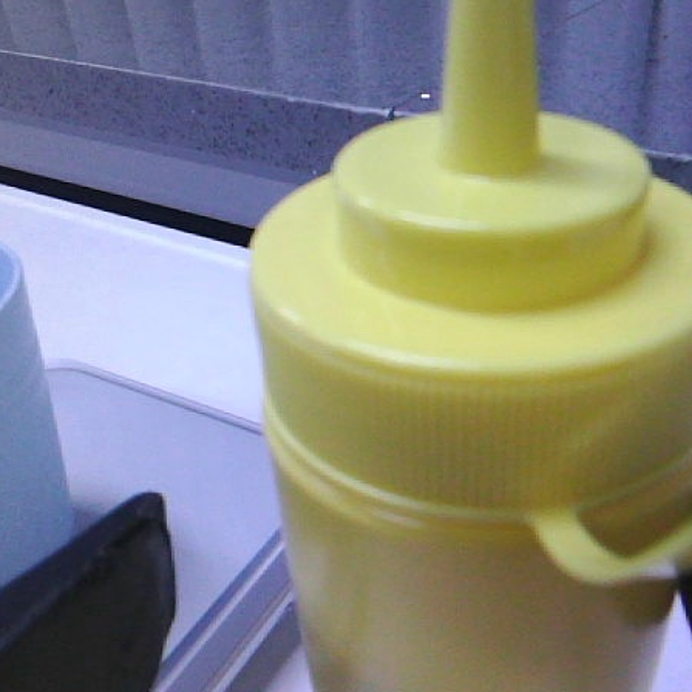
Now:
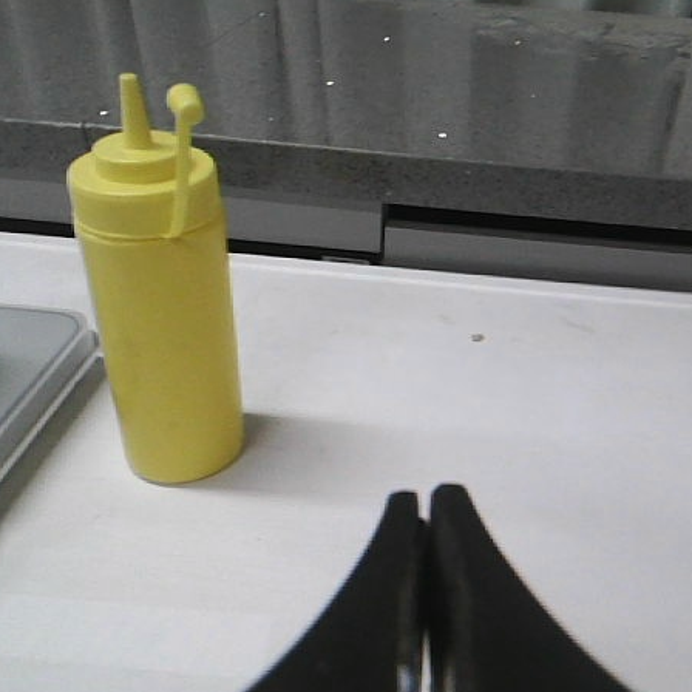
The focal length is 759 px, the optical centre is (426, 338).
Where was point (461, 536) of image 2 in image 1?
on the gripper
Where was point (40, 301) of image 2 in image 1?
hidden
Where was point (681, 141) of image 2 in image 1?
out of view
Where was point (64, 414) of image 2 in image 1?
[253, 660]
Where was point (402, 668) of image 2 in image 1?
on the gripper
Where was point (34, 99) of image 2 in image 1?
[337, 72]
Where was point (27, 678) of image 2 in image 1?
out of view
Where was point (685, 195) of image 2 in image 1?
out of view
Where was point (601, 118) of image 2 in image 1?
out of view
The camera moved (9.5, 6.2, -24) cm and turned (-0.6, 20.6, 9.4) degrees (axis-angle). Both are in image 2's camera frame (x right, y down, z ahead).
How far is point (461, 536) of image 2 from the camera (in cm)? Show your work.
Match in image 1: it moves with the camera, so can't triangulate
Estimated depth ≈ 9.6 cm
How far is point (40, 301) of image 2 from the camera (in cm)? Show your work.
Match in image 1: hidden, so can't triangulate
Estimated depth ≈ 54.0 cm
